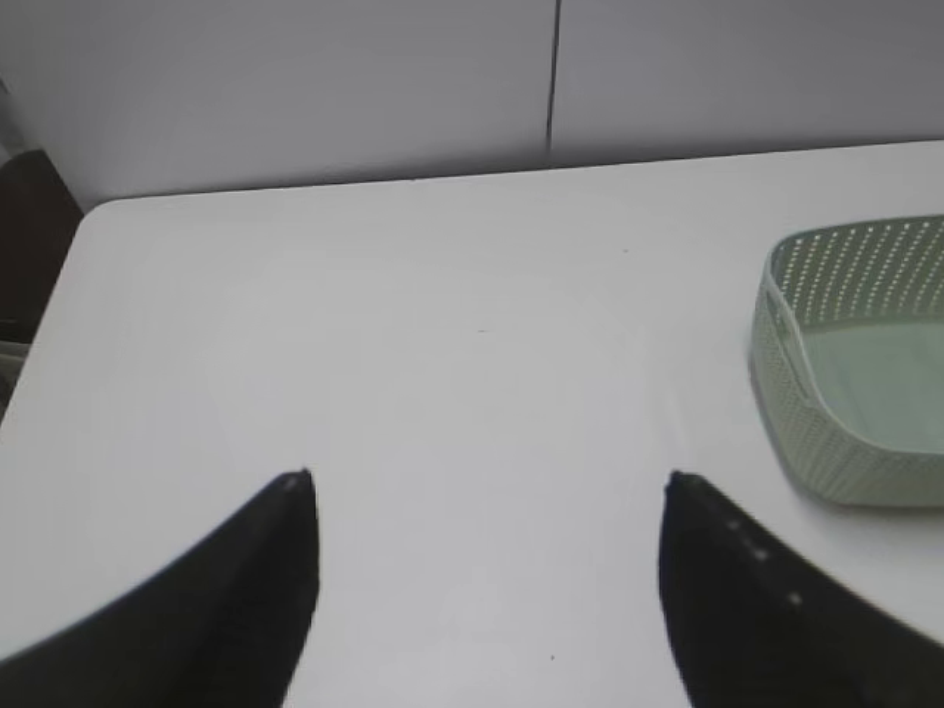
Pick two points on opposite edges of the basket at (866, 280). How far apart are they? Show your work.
Physical size: about 16.6 cm
Edges: (847, 224), (847, 503)
Apparent size = 503 - 224 = 279 px
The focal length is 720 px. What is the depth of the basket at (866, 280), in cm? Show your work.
Depth = focal length * physical size / apparent size = 720 * 16.6 / 279 = 42.8 cm
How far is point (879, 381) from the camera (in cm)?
46.3
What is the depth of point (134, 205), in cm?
57.8
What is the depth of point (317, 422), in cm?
45.9
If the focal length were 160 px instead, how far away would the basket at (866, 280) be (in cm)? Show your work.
Depth = focal length * physical size / apparent size = 160 * 16.6 / 279 = 9.5 cm
